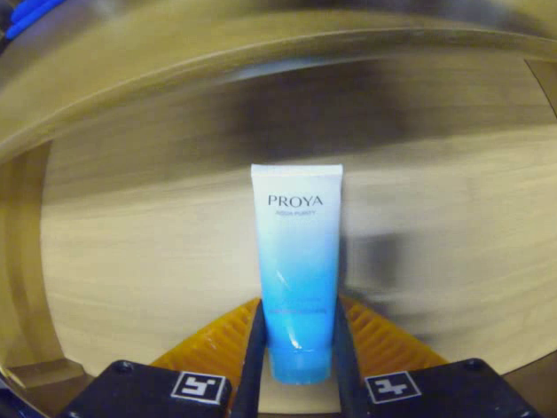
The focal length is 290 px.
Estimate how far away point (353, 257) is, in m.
0.158
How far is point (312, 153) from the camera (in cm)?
18.2
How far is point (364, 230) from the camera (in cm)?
16.2
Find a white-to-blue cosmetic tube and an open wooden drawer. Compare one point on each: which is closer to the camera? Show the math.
White-to-blue cosmetic tube: at (297, 256), depth ≈ 11.9 cm
Open wooden drawer: at (456, 238), depth ≈ 15.1 cm
Depths: 11.9 < 15.1
Closer to the camera: white-to-blue cosmetic tube
